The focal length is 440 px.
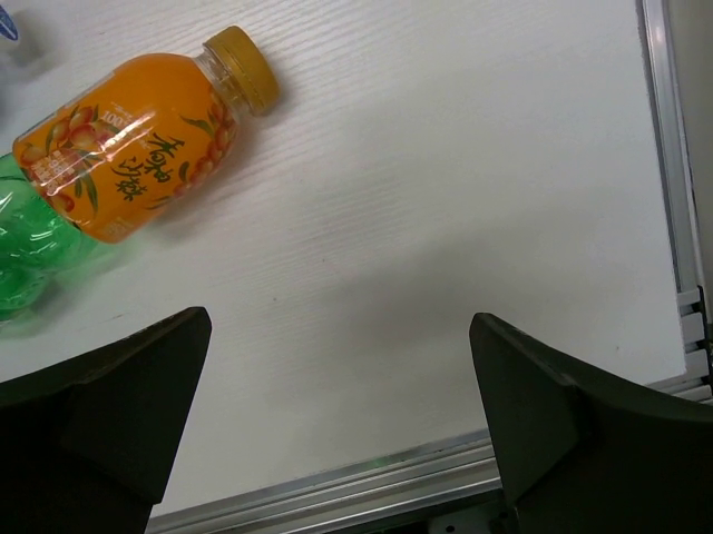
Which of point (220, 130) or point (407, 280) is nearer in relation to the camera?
point (220, 130)

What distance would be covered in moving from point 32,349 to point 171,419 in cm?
23.8

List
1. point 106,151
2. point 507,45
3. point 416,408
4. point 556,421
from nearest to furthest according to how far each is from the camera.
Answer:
point 556,421 < point 106,151 < point 507,45 < point 416,408

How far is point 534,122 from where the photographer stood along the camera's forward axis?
0.817ft

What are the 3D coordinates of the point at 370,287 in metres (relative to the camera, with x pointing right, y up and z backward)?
(0.009, -0.009, -0.277)

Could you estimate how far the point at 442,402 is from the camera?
0.301 metres

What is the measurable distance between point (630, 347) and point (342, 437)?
0.671 feet

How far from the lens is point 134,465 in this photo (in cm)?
10.1

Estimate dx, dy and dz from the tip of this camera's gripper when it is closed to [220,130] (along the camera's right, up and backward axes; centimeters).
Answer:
(-5.9, 8.5, -5.7)

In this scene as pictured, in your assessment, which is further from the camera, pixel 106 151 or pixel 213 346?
pixel 213 346

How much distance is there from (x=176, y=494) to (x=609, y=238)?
1.151 feet

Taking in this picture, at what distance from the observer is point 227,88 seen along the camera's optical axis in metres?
0.209

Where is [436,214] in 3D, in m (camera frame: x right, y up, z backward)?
(0.048, 0.036, -0.264)

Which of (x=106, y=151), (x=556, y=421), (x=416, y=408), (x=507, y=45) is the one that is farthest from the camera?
(x=416, y=408)

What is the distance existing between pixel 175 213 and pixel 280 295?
8.1cm

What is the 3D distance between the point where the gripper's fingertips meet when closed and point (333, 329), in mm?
138

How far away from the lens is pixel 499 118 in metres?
0.248

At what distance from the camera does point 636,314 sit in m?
0.281

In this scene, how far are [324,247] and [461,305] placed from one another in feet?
0.312

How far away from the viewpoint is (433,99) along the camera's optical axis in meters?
0.245

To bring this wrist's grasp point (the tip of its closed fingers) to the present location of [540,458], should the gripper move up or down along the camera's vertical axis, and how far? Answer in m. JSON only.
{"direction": "down", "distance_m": 0.023}

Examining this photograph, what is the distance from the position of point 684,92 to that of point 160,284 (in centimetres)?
33.4

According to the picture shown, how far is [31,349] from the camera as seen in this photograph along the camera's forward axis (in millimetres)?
289

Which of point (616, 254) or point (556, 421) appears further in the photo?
point (616, 254)

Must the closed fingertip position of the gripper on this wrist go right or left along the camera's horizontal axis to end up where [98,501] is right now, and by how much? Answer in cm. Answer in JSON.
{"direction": "left", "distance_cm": 4.6}

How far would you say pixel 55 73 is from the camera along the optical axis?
0.242 m

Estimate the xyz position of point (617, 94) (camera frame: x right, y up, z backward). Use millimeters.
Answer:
(148, 102, -244)
